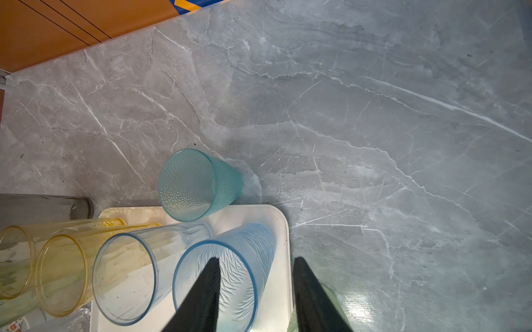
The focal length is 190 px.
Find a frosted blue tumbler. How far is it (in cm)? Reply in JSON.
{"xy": [192, 176], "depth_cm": 21.7}
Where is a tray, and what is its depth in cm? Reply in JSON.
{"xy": [276, 305], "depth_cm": 28.1}
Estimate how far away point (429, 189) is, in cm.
25.1
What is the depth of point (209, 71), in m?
0.362
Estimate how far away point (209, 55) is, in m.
0.367
